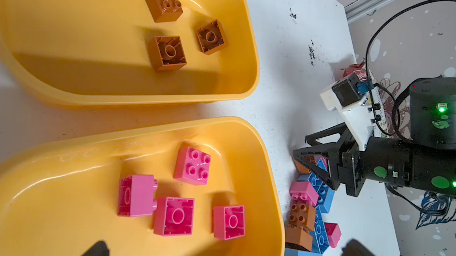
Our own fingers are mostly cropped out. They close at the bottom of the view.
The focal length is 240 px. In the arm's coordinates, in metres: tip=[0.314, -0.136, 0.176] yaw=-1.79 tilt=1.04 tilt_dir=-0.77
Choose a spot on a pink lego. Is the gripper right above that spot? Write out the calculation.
Pink lego: at (228, 215)
Spot straight below the gripper: (103, 229)
Offset right in the picture ≈ 0.128 m
Offset up in the picture ≈ 0.008 m
Picture right, in the arm's axes = (cos(yaw), sin(yaw)) = (cos(-1.79), sin(-1.79)) = (-0.217, -0.976)
Picture up, in the arm's axes = (-sin(yaw), cos(yaw)) = (0.976, -0.217)
Move = offset right × picture right + offset up × picture up = 0.128 × (-0.217, -0.976) + 0.008 × (0.976, -0.217) = (-0.020, -0.127) m
New position = tip + move = (0.314, -0.136) + (-0.020, -0.127) = (0.294, -0.263) m
Length of the move = √((-0.020)² + (-0.127)²) = 0.129 m
Lined up (within 0.02 m)? 0.129 ≥ 0.02, so no
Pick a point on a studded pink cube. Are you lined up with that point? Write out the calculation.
Studded pink cube: at (192, 169)
Spot straight below the gripper: (103, 229)
Offset right in the picture ≈ 0.073 m
Offset up in the picture ≈ 0.052 m
Picture right, in the arm's axes = (cos(yaw), sin(yaw)) = (cos(-1.79), sin(-1.79)) = (-0.217, -0.976)
Picture up, in the arm's axes = (-sin(yaw), cos(yaw)) = (0.976, -0.217)
Move = offset right × picture right + offset up × picture up = 0.073 × (-0.217, -0.976) + 0.052 × (0.976, -0.217) = (0.035, -0.083) m
New position = tip + move = (0.314, -0.136) + (0.035, -0.083) = (0.349, -0.219) m
Length of the move = √(0.035² + (-0.083)²) = 0.090 m
Lined up (within 0.02 m)? 0.090 ≥ 0.02, so no
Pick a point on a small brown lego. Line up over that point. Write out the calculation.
Small brown lego: at (163, 3)
Spot straight below the gripper: (103, 229)
Offset right in the picture ≈ 0.019 m
Offset up in the picture ≈ 0.218 m
Picture right, in the arm's axes = (cos(yaw), sin(yaw)) = (cos(-1.79), sin(-1.79)) = (-0.217, -0.976)
Picture up, in the arm's axes = (-sin(yaw), cos(yaw)) = (0.976, -0.217)
Move = offset right × picture right + offset up × picture up = 0.019 × (-0.217, -0.976) + 0.218 × (0.976, -0.217) = (0.209, -0.066) m
New position = tip + move = (0.314, -0.136) + (0.209, -0.066) = (0.523, -0.202) m
Length of the move = √(0.209² + (-0.066)²) = 0.219 m
Lined up already (within 0.02 m)? 0.219 ≥ 0.02, so no
